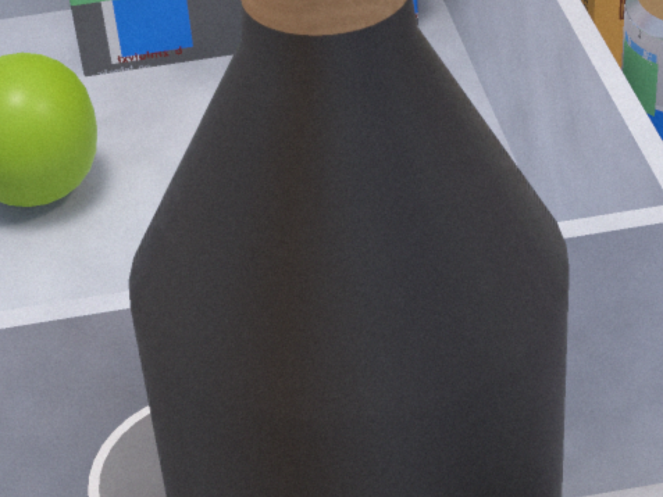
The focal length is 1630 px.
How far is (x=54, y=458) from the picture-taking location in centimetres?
52.8

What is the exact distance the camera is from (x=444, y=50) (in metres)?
0.813

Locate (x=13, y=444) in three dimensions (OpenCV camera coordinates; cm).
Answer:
(-10.2, 6.3, 52.1)

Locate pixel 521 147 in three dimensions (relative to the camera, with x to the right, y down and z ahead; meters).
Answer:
(0.084, -0.044, 0.719)

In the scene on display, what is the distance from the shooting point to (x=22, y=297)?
685mm

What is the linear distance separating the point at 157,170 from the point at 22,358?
10.24 inches

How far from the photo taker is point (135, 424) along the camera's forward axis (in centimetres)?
48.3

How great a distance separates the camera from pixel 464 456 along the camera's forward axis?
1.007ft

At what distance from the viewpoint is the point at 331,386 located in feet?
0.959

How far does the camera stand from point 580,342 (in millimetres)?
536

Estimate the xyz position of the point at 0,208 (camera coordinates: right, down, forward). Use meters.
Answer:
(-0.149, -0.018, 0.735)

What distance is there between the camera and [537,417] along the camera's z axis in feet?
1.045

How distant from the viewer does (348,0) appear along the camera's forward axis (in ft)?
0.895
